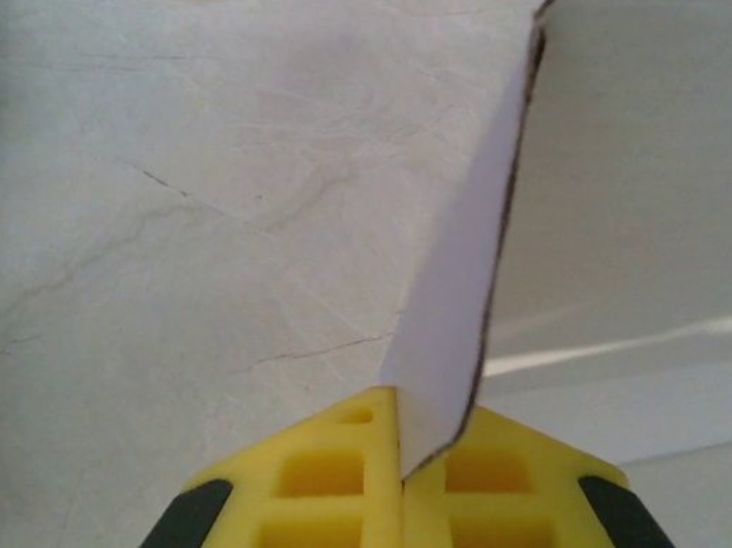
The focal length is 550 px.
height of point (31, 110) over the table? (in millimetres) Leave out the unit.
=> 0
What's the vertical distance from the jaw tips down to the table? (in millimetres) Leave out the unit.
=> 74
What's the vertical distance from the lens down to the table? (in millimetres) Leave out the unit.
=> 168
